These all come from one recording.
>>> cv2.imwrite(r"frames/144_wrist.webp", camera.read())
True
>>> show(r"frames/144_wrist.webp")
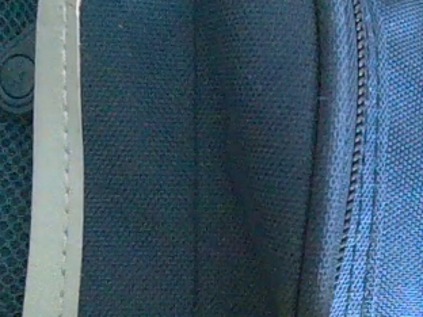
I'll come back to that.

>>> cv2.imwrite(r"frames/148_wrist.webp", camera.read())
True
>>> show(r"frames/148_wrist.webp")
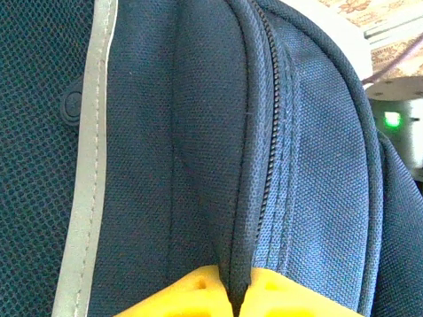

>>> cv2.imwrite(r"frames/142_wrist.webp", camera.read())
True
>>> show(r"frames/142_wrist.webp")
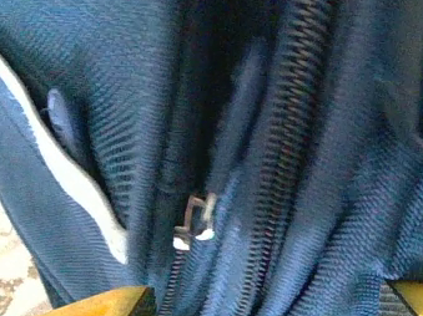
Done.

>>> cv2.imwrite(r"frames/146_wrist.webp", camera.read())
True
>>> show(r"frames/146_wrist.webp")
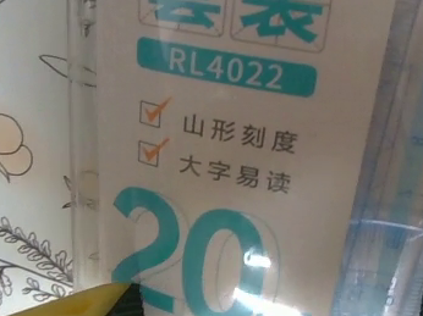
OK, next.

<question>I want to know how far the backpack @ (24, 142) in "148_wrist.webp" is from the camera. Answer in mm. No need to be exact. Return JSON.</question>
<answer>{"value_mm": 120}</answer>
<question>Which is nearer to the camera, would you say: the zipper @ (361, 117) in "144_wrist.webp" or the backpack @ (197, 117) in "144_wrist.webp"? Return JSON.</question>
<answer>{"value": "zipper"}</answer>
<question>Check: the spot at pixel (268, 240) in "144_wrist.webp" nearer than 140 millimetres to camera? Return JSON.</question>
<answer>{"value": true}</answer>
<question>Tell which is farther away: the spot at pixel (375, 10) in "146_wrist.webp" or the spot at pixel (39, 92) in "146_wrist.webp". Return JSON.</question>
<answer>{"value": "spot at pixel (39, 92) in \"146_wrist.webp\""}</answer>
